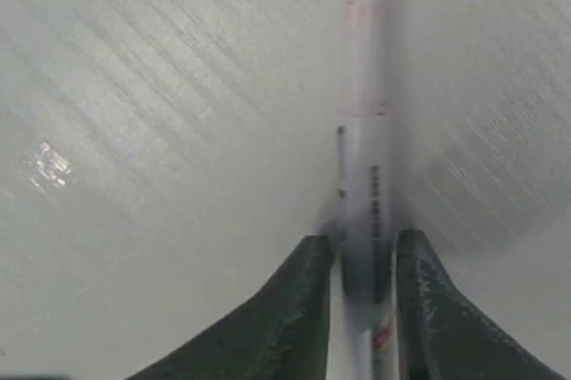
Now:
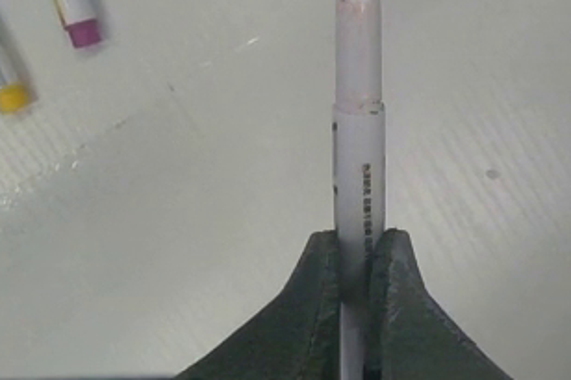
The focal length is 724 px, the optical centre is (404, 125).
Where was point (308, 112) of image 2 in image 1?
hidden
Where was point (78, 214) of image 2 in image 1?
out of view
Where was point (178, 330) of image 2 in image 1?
out of view
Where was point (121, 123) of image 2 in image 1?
out of view
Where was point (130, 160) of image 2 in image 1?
out of view
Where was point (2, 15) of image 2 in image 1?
out of view
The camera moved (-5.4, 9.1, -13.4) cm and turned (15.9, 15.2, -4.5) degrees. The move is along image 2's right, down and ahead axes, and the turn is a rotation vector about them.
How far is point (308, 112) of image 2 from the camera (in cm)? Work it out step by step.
Match in image 1: hidden, so can't triangulate
Depth by eye ≈ 25.6 cm
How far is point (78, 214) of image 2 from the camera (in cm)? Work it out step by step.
Match in image 1: out of view, so can't triangulate
Depth by eye ≈ 24.1 cm
